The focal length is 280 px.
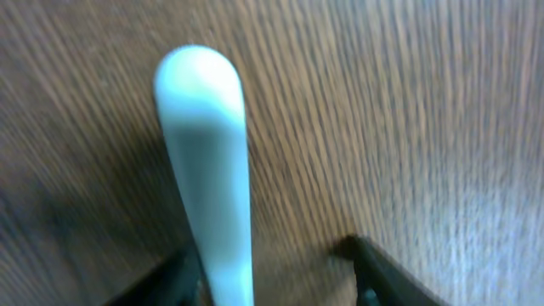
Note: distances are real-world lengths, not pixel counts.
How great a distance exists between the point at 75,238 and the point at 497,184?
0.14 m

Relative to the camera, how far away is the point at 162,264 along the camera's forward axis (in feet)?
0.24

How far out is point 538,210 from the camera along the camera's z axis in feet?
0.31

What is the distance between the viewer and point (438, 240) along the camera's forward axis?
3.86 inches

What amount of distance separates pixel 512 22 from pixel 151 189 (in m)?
0.11

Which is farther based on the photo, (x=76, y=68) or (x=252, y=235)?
(x=252, y=235)

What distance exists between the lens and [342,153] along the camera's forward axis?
0.08m

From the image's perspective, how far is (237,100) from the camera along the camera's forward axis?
73 millimetres

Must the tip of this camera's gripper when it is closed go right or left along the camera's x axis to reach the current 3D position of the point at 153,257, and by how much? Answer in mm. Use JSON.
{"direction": "left", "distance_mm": 41}

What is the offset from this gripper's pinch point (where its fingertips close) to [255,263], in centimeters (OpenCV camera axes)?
(-0.5, 0.5, 0.4)

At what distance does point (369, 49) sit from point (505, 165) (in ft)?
0.20

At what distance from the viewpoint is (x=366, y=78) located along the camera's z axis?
0.249ft

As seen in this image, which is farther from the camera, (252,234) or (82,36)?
(252,234)

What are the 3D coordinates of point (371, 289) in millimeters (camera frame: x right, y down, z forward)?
(29, 39, 77)

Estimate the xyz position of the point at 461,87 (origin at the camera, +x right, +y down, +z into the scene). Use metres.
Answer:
(0.054, -0.018, 0.078)

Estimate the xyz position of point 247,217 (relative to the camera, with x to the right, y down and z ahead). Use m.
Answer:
(-0.007, 0.021, 0.087)

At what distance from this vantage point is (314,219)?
9.3cm

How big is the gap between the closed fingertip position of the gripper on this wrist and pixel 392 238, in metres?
0.04

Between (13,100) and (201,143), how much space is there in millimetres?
55

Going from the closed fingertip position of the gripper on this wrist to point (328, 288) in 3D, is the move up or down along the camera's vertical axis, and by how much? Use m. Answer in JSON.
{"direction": "down", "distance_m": 0.017}

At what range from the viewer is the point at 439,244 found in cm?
9.9

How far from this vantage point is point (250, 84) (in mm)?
76

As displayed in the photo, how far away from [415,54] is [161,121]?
0.233ft

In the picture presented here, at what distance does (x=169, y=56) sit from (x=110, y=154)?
3.5 cm

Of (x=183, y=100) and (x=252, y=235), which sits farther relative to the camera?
(x=252, y=235)
